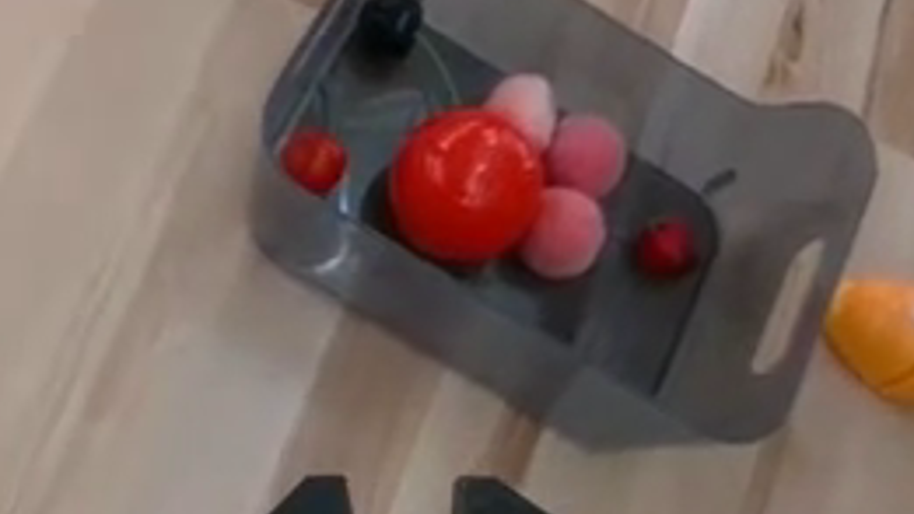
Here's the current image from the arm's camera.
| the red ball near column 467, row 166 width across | 54 mm. |
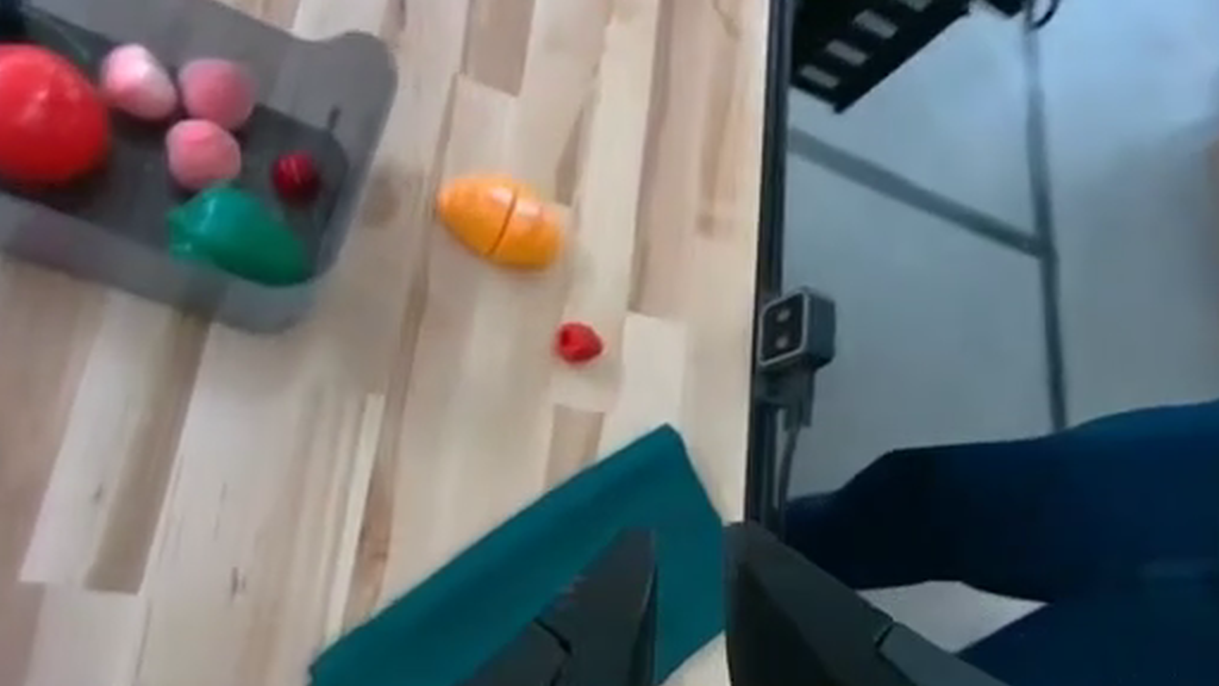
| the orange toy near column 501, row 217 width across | 47 mm. |
